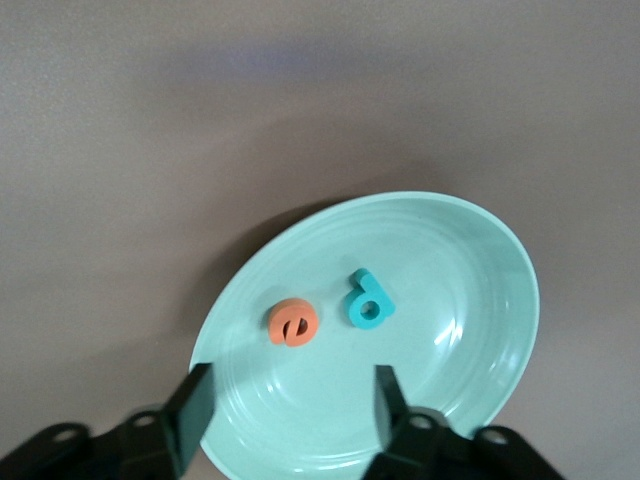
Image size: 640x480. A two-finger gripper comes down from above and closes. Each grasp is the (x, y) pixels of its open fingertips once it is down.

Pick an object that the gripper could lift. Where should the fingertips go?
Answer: [[330, 326], [398, 275]]

